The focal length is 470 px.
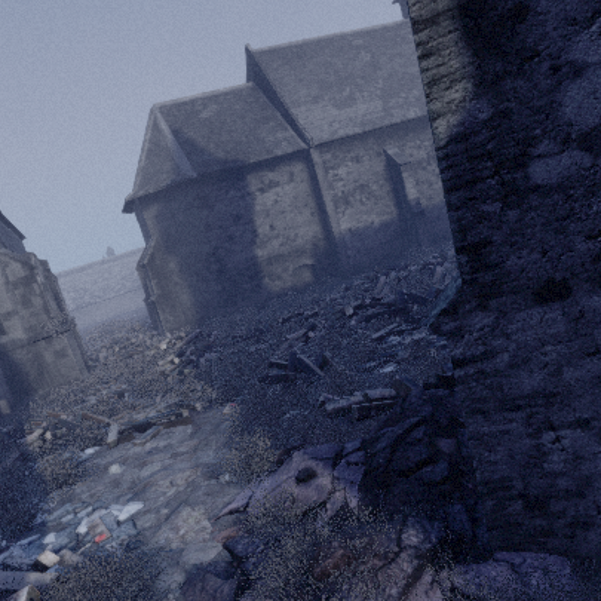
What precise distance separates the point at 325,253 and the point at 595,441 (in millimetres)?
22763

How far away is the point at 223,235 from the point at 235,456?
698 inches

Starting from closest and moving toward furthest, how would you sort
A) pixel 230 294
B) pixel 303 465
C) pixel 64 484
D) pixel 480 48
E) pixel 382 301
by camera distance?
pixel 480 48 → pixel 303 465 → pixel 64 484 → pixel 382 301 → pixel 230 294

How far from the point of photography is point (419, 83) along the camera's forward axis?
28.5 meters

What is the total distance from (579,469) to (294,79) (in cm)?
2685

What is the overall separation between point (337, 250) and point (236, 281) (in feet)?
18.2

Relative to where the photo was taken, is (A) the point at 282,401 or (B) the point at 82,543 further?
(A) the point at 282,401

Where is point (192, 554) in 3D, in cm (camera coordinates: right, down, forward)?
(-121, 281, 497)

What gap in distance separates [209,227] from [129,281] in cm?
5286

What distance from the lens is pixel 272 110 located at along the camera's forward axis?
26.1 metres

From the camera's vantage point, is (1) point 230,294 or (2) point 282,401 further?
(1) point 230,294

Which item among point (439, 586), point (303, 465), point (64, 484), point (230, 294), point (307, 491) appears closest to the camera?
point (439, 586)

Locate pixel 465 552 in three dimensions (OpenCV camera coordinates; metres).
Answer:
(1.21, 1.90, 3.62)

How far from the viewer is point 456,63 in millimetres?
2936

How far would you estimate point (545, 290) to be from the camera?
10.1 ft

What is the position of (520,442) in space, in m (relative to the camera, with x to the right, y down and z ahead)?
(1.42, 0.95, 3.29)

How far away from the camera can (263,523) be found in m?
4.97

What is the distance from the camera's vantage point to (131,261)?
74175mm

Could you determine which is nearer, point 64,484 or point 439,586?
point 439,586

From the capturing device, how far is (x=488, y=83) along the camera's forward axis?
293cm

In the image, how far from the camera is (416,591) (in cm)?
336

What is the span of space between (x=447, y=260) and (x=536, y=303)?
49.2ft

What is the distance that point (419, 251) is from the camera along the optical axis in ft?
78.8
